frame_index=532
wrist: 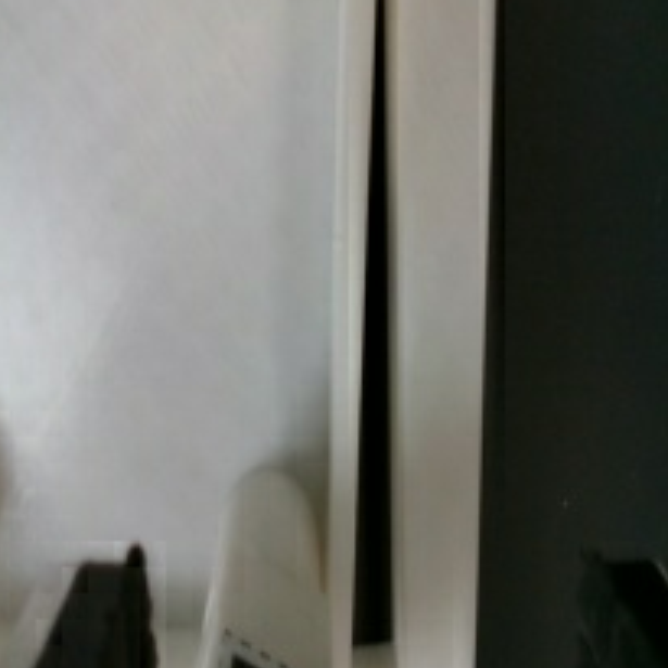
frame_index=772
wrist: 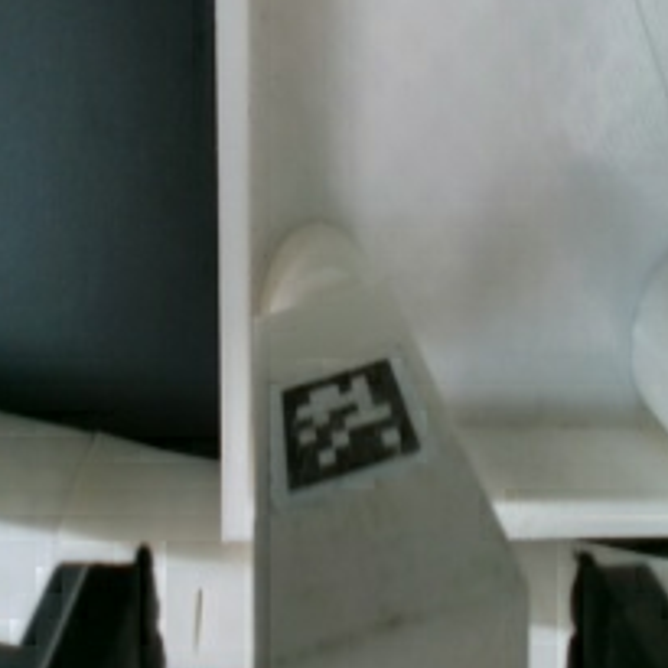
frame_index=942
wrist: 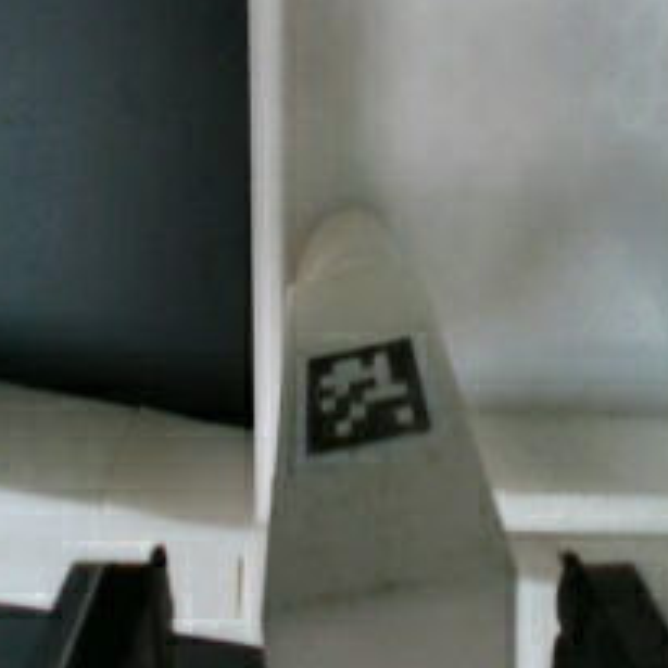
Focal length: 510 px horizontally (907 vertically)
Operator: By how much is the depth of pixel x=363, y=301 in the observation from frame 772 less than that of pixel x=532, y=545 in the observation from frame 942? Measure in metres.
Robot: 0.030
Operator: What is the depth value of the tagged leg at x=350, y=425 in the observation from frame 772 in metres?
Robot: 0.084
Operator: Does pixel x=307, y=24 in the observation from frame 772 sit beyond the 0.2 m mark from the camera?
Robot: No
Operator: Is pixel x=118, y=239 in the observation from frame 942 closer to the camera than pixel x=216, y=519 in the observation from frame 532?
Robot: Yes
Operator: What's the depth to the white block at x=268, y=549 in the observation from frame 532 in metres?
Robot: 0.146
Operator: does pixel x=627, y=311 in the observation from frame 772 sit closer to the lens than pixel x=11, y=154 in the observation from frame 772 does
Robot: No
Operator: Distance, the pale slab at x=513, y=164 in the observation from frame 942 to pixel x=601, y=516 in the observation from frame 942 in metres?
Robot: 0.058
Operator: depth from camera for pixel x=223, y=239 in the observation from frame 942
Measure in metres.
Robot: 0.145
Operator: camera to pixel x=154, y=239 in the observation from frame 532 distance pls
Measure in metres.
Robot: 0.150
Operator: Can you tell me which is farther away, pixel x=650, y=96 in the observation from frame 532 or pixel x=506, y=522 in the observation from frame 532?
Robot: pixel x=506, y=522 in the observation from frame 532
